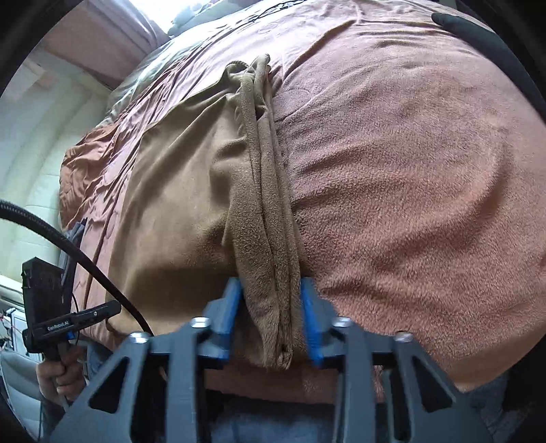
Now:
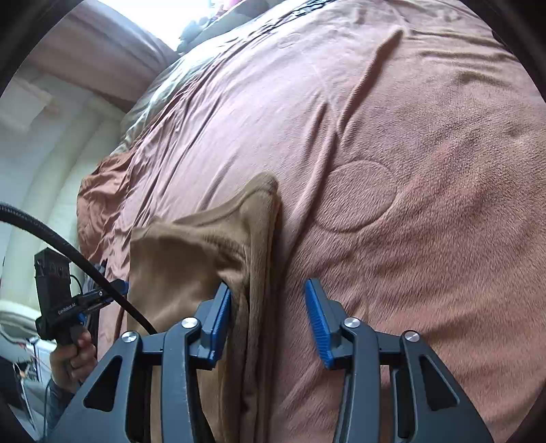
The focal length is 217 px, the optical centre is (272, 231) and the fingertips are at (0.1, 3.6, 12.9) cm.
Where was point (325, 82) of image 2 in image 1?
[284, 55]
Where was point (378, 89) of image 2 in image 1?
[316, 55]
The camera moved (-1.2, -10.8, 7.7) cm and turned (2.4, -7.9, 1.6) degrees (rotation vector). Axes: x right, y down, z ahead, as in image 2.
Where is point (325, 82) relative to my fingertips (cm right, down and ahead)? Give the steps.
Match in image 1: (284, 55)
Lens distortion: too large to triangulate
Estimated depth: about 18.4 cm
Right of the camera: about 5.6 cm
Down from the camera: about -15.7 cm
Offset = (right, down, depth) - fingertips = (5.6, -15.7, 18.4) - (0.1, 3.6, 12.9) = (5.5, -19.3, 5.5) cm
Between the fingers? no
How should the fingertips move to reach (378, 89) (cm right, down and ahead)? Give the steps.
Match in image 1: (316, 55)
Lens distortion: too large to triangulate
Estimated depth: about 14.2 cm
Right of the camera: about 9.3 cm
Down from the camera: about -12.5 cm
Offset = (right, down, depth) - fingertips = (9.3, -12.5, 14.2) - (0.1, 3.6, 12.9) = (9.2, -16.1, 1.3) cm
Between the fingers? no
